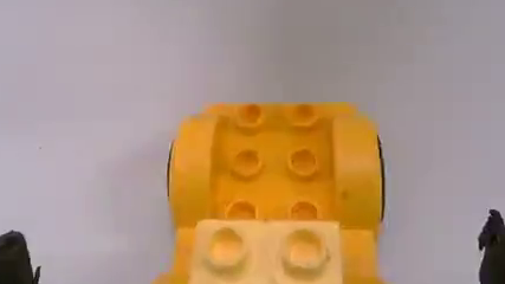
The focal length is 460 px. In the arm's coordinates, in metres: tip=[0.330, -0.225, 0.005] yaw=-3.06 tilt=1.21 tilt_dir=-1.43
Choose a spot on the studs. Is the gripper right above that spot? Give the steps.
Studs: pixel (246, 161)
Where the gripper would land: (258, 259)
Offset right in the image ≈ -0.006 m
Offset up in the image ≈ 0.036 m
Image right, in the arm's axes = (cos(yaw), sin(yaw)) = (cos(-3.06), sin(-3.06)) = (-0.997, -0.082)
Image up, in the arm's axes = (-sin(yaw), cos(yaw)) = (0.082, -0.997)
Move = offset right * image right + offset up * image up = -0.006 * (-0.997, -0.082) + 0.036 * (0.082, -0.997) = (0.009, -0.035) m
New position = tip + move = (0.330, -0.225) + (0.009, -0.035) = (0.339, -0.260) m
Distance to move = sqrt(0.009^2 + (-0.035)^2) = 0.036 m
Lined up (within 0.02 m)? 0.036 >= 0.02, so no
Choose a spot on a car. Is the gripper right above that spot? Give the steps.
Car: pixel (354, 170)
Where the gripper would land: (258, 259)
Offset right in the image ≈ 0.023 m
Offset up in the image ≈ 0.026 m
Image right, in the arm's axes = (cos(yaw), sin(yaw)) = (cos(-3.06), sin(-3.06)) = (-0.997, -0.082)
Image up, in the arm's axes = (-sin(yaw), cos(yaw)) = (0.082, -0.997)
Move = offset right * image right + offset up * image up = 0.023 * (-0.997, -0.082) + 0.026 * (0.082, -0.997) = (-0.021, -0.028) m
New position = tip + move = (0.330, -0.225) + (-0.021, -0.028) = (0.309, -0.253) m
Distance to move = sqrt((-0.021)^2 + (-0.028)^2) = 0.035 m
Lined up (within 0.02 m)? 0.035 >= 0.02, so no
